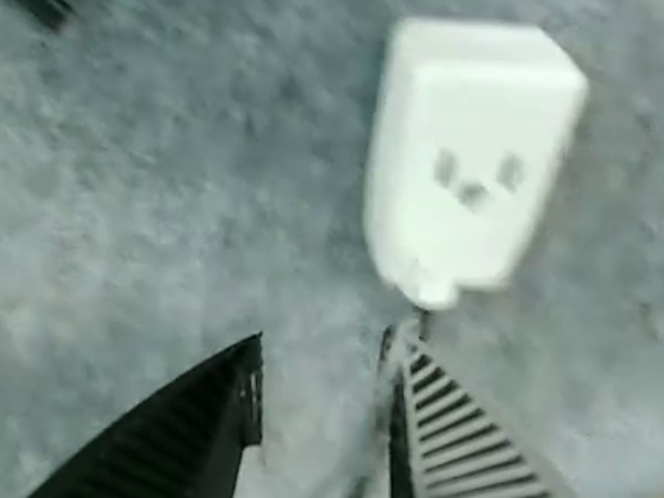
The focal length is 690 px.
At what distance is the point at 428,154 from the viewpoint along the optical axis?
0.120 metres

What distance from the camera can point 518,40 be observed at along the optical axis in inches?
4.94

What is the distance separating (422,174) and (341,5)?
0.116 feet

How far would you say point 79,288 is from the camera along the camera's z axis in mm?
147

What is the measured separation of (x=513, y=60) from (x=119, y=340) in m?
0.102

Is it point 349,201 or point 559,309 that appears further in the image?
point 559,309

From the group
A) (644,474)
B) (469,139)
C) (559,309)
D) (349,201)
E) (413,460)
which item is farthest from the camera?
(644,474)

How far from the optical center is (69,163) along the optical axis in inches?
5.24

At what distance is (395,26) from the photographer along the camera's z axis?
13.2 centimetres

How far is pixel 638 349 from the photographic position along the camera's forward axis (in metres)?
0.179

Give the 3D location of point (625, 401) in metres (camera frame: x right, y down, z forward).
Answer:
(0.077, 0.040, 0.186)

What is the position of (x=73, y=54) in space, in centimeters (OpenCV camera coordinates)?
(-4.7, -3.5, 12.4)

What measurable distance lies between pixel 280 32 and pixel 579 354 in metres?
0.109

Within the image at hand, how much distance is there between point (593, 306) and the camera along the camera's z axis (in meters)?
0.170

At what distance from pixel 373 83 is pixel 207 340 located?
0.227ft

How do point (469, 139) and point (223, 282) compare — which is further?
point (223, 282)

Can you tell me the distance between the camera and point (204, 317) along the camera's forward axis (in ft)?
0.510

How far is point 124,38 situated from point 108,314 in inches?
2.38

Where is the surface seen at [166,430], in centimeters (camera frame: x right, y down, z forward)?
(-2.5, 2.7, 10.2)

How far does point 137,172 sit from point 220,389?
0.049 m

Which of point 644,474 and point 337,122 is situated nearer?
point 337,122

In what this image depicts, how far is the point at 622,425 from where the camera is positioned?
0.623 ft

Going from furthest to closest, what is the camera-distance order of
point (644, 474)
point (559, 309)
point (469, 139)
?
point (644, 474) > point (559, 309) > point (469, 139)
